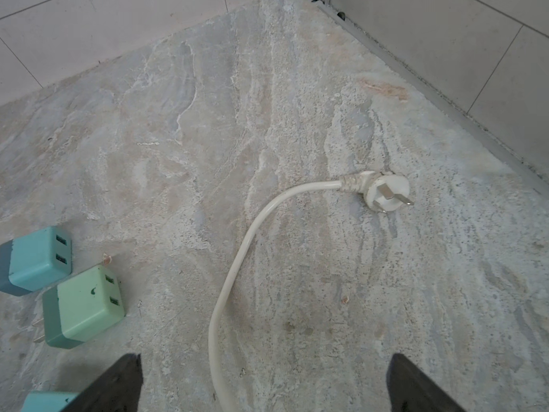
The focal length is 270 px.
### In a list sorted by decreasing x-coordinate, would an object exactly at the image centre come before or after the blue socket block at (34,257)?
Before.

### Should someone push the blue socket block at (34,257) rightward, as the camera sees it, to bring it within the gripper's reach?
Yes.

